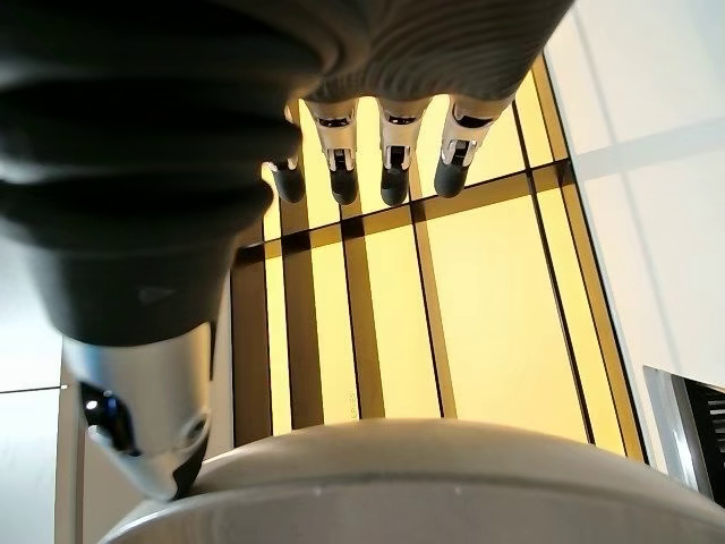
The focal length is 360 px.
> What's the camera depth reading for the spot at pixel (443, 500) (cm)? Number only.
8.2
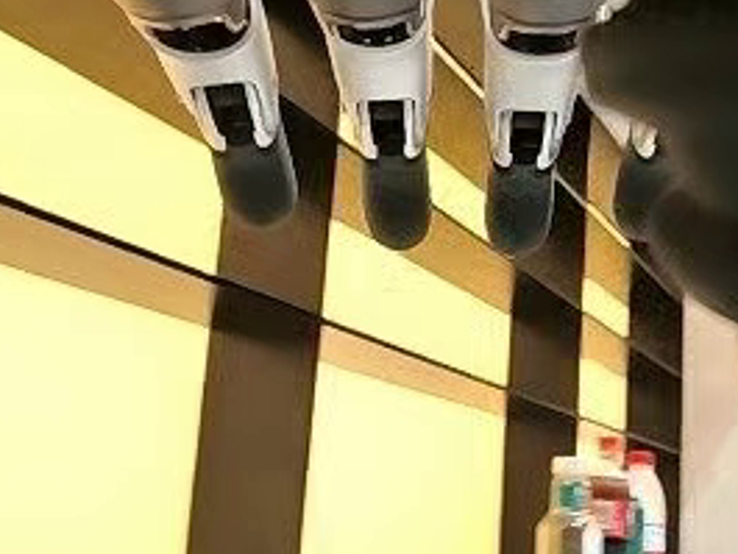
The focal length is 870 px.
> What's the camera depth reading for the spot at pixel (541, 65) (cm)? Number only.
16.4
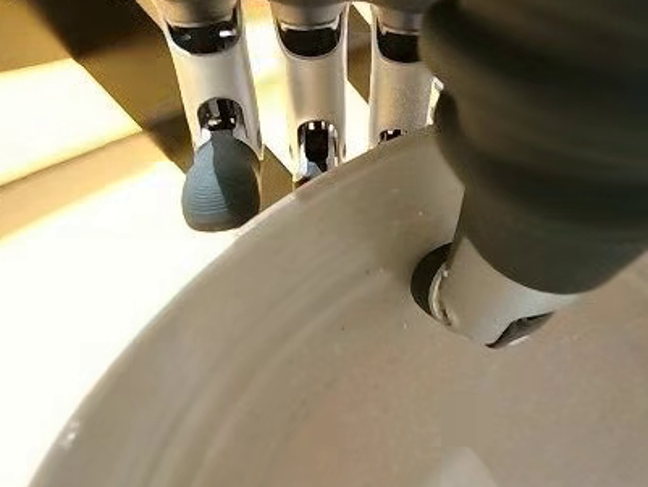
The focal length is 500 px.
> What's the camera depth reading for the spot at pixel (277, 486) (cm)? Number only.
12.8
